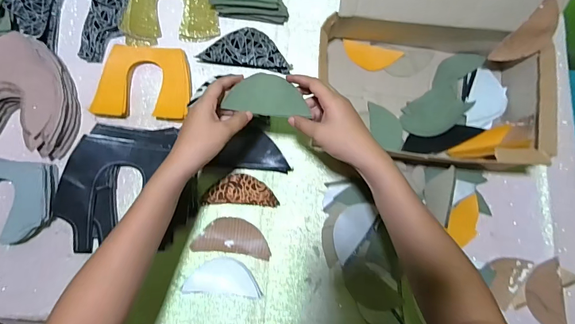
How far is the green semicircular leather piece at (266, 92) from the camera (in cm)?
44.5
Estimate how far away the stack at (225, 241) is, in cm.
54.4
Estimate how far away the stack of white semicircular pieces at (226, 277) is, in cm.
52.6
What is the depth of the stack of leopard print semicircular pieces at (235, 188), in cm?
56.0
